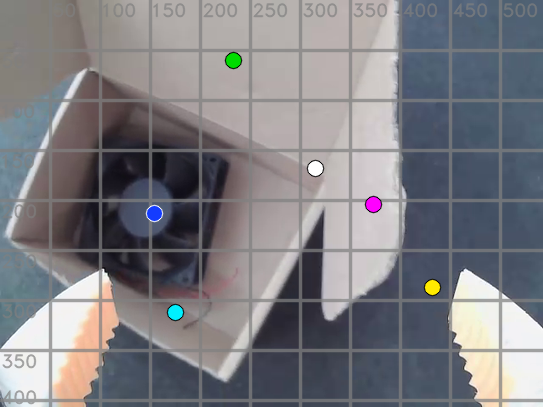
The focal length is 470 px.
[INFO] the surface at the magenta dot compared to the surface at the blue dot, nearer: the surface at the magenta dot
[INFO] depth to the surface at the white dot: 0.243m
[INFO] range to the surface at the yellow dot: 0.322m
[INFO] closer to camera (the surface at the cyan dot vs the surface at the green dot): the surface at the green dot
